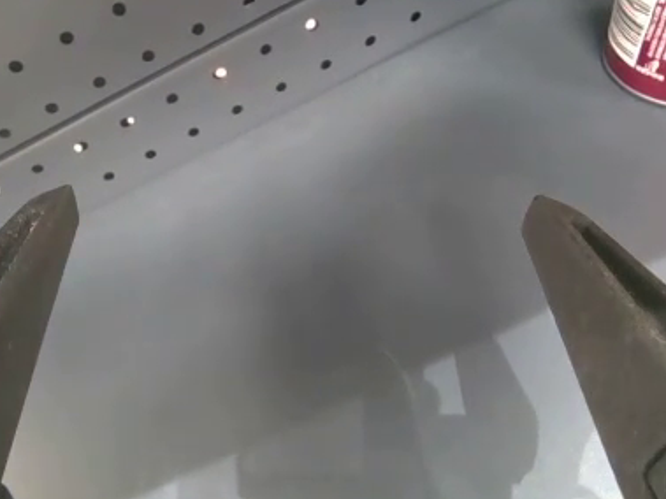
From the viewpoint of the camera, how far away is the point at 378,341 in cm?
22.7

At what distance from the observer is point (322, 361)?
0.228 meters

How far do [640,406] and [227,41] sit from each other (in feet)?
0.713

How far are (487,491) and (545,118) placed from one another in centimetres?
15.8

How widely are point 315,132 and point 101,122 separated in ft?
0.338

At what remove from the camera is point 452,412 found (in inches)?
8.25

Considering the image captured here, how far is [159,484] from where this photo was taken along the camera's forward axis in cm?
21.4

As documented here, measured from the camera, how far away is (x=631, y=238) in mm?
231

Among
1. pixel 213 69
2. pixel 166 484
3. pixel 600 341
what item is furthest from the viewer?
pixel 213 69

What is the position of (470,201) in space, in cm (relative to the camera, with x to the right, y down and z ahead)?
(5.6, -2.1, 25.1)

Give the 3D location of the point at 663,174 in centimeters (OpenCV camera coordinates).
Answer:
(12.6, -2.9, 24.1)

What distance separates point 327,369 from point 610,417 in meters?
0.134

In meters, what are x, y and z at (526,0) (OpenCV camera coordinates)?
(0.095, -0.124, 0.299)

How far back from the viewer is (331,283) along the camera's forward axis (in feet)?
0.798

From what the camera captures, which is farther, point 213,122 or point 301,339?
point 213,122

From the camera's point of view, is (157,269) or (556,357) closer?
(556,357)

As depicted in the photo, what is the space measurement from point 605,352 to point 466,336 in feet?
0.398

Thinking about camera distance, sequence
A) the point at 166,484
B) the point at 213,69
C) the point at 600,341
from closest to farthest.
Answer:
the point at 600,341, the point at 166,484, the point at 213,69

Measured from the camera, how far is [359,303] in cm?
23.7

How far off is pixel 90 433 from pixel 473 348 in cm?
15.7

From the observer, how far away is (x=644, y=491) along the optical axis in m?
0.094

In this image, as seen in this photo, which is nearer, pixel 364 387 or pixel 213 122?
pixel 364 387

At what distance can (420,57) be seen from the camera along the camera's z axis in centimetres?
29.5
